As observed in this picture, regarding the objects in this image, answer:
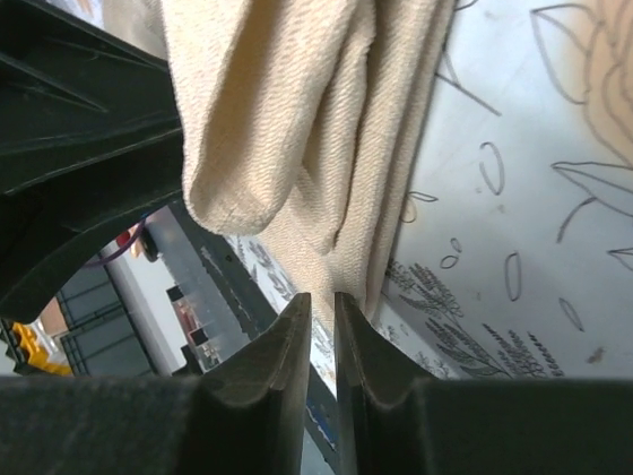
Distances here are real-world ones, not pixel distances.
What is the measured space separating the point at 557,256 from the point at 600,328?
0.02 metres

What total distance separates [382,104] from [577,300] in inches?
2.13

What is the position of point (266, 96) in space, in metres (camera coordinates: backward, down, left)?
(-0.089, -0.028, 0.010)

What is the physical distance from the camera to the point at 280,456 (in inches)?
2.78

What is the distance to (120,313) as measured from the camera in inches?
94.39

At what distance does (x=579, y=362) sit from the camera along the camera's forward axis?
0.291 feet

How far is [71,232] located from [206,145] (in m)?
0.11

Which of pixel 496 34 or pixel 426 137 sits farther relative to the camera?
pixel 426 137

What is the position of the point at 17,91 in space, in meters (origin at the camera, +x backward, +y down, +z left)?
(-0.154, -0.050, 0.102)

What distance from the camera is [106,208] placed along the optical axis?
17.4 cm

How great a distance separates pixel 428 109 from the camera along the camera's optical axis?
96mm

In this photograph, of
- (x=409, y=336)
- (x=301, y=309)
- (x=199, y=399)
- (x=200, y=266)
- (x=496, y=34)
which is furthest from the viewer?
(x=200, y=266)

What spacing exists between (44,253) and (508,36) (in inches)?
6.88

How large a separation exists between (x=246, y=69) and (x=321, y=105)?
17mm

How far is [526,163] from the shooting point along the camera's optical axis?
0.264 ft

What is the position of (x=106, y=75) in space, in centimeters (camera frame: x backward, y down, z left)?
(-15.3, -5.5, 7.2)

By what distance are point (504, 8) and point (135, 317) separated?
2.59 meters

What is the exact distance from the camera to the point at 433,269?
11.9 cm

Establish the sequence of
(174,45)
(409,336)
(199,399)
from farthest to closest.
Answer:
1. (409,336)
2. (174,45)
3. (199,399)

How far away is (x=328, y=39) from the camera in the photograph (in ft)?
0.25

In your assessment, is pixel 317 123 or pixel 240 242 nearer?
pixel 317 123

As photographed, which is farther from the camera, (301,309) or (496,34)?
(301,309)

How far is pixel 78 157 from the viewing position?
0.476 feet
